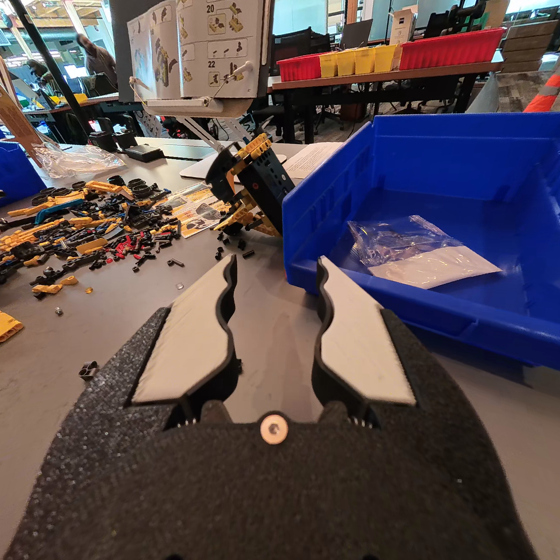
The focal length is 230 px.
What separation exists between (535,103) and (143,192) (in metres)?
2.893

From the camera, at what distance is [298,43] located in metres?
2.216

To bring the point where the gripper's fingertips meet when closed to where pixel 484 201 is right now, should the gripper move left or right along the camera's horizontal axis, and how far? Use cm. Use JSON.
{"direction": "right", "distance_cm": 28.7}

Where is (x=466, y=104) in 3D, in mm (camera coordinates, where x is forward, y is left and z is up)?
(1390, -1105, 1040)

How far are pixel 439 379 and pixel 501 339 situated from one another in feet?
0.412

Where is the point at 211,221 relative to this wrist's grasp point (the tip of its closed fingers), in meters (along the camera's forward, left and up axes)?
(0.230, 0.111, 0.081)

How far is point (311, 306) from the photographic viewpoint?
0.235m

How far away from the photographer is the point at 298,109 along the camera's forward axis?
85.76 inches

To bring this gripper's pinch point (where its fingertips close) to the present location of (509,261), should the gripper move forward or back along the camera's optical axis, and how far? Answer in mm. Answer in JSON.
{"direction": "forward", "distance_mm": 91}

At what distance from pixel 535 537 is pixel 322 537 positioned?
0.166 metres

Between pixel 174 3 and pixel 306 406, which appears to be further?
pixel 174 3

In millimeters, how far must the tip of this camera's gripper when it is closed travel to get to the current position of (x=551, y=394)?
204

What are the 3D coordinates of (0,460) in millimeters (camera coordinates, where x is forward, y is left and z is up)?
(167, 198, -128)

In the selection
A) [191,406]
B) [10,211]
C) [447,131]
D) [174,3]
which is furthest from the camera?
[10,211]

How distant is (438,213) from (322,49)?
331.4 centimetres

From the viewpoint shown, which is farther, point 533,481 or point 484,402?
point 484,402

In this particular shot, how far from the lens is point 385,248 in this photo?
0.251 meters

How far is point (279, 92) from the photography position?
165.1 cm

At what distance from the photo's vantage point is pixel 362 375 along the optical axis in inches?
2.67

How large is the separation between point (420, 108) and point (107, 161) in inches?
173.54

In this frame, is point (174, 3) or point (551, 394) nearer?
point (551, 394)

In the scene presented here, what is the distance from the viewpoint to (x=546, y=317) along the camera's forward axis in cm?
17.9

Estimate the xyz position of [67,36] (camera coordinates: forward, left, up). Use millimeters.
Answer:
(4487, 4058, 4659)

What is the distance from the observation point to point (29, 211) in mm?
483

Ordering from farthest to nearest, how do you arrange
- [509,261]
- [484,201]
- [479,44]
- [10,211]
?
[479,44], [10,211], [484,201], [509,261]

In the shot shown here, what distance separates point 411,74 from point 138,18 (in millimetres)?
1329

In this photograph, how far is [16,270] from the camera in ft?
1.112
